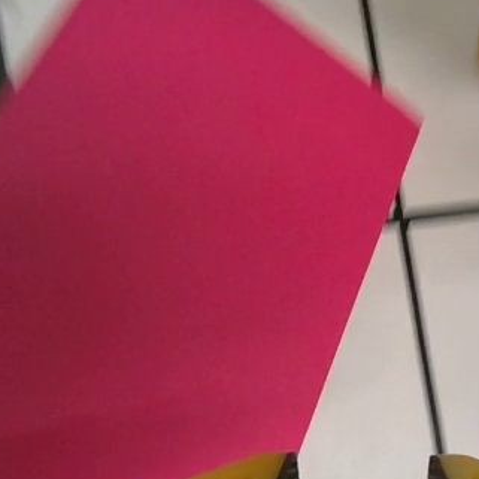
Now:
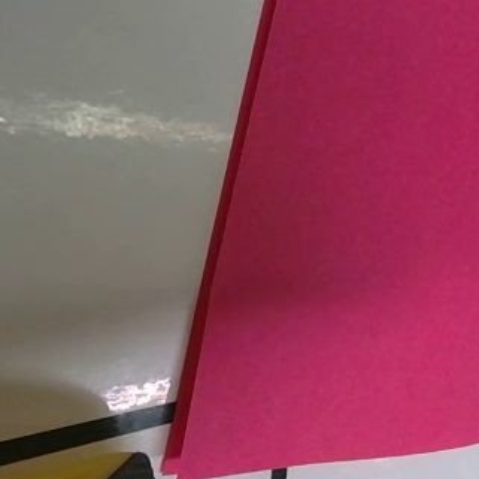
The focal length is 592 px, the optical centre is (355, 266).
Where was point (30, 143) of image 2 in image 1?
out of view
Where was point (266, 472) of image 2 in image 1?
out of view
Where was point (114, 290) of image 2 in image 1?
out of view
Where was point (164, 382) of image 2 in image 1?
out of view
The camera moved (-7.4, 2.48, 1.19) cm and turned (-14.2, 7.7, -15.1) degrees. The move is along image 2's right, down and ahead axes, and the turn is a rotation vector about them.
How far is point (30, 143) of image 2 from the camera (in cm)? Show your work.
In image 1: out of view, so can't triangulate
Estimated depth ≈ 7.8 cm
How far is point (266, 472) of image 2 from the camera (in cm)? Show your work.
In image 1: out of view, so can't triangulate
Estimated depth ≈ 12.1 cm
